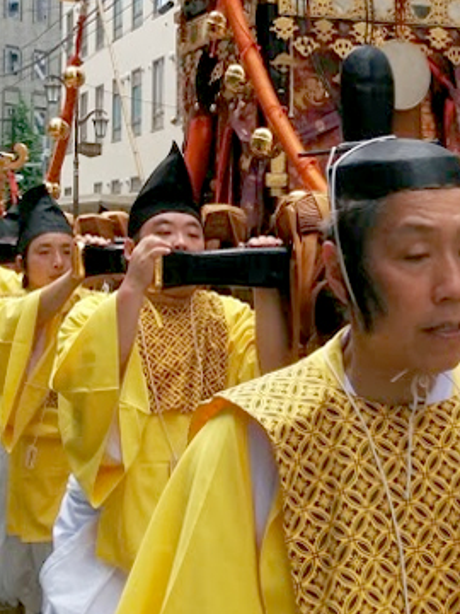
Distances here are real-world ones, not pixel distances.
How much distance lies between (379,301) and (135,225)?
80.4 inches

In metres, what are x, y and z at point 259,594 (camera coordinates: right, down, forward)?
(0.04, 0.40, 1.59)

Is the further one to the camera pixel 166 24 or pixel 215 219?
pixel 166 24

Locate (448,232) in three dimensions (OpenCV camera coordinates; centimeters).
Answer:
(30, -10, 155)

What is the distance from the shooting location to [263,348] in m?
2.33

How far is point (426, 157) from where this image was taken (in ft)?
5.20

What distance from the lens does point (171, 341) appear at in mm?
3578

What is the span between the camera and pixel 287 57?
5.88m

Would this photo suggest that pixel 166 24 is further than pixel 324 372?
Yes

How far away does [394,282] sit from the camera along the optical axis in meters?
1.56

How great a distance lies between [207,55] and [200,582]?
554 centimetres

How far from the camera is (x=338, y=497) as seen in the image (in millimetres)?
1588

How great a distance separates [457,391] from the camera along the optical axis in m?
1.74

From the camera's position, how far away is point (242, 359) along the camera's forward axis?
11.9ft

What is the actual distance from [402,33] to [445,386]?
4642 millimetres

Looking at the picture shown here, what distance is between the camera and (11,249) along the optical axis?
8046 mm

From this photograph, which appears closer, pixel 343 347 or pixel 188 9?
pixel 343 347

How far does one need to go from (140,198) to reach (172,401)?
630mm

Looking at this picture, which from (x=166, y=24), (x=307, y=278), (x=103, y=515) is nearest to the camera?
(x=307, y=278)

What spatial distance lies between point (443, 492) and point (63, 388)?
1849 millimetres

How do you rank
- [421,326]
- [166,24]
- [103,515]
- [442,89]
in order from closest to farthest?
1. [421,326]
2. [103,515]
3. [442,89]
4. [166,24]

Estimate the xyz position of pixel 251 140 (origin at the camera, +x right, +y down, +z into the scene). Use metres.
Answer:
(0.10, -0.78, 5.29)

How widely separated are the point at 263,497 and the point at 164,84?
3066 cm
